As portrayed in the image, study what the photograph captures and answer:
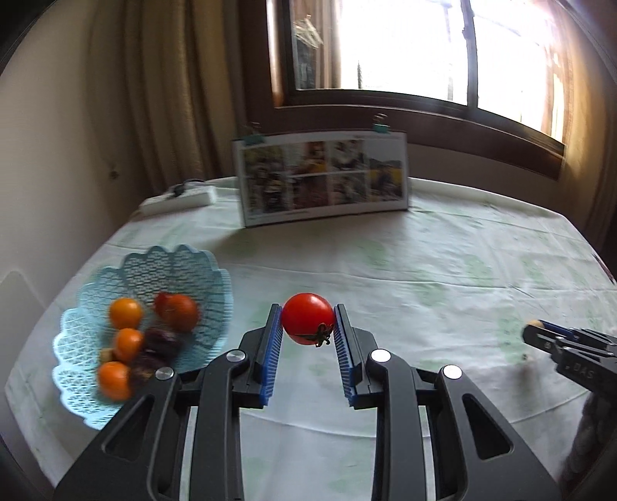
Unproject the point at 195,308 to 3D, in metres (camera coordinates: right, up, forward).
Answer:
(-0.107, -0.054, 0.207)

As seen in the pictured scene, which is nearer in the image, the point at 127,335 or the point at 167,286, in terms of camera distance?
the point at 127,335

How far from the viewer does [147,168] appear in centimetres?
67.7

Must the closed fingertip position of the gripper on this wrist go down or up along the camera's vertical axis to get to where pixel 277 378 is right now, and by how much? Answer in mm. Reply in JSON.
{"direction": "down", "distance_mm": 70}

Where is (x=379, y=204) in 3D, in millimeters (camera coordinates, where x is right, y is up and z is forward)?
(126, 83, 390)

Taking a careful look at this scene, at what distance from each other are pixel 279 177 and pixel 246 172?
0.052 m

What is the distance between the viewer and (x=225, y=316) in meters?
0.165

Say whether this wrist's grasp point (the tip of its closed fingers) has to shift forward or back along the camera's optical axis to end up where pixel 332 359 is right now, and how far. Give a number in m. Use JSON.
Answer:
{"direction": "forward", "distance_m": 0.059}

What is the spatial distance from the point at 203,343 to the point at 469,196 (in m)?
0.555

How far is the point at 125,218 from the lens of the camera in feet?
2.180

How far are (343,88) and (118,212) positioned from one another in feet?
3.012

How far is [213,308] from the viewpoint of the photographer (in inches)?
8.16

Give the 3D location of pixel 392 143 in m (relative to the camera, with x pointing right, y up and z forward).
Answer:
(0.148, 0.188, 0.358)

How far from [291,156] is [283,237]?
12.7 centimetres

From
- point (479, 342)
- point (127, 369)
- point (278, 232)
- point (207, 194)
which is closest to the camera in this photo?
point (127, 369)

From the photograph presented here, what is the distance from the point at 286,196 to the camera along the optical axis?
0.368 m

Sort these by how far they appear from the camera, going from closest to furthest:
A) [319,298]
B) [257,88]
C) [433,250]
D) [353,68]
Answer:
[319,298]
[433,250]
[257,88]
[353,68]

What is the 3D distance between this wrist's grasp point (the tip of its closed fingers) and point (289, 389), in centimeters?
8.7

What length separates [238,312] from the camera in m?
0.238

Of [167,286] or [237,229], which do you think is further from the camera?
[237,229]

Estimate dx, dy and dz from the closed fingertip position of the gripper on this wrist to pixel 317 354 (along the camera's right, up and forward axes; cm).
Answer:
(1.0, -5.5, 6.5)

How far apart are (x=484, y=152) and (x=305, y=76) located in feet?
2.355

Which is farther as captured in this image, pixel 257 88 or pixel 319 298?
pixel 257 88

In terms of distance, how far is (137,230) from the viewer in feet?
1.325

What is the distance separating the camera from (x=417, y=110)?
26.21 inches

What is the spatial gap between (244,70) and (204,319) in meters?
0.805

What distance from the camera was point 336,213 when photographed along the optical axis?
386 mm
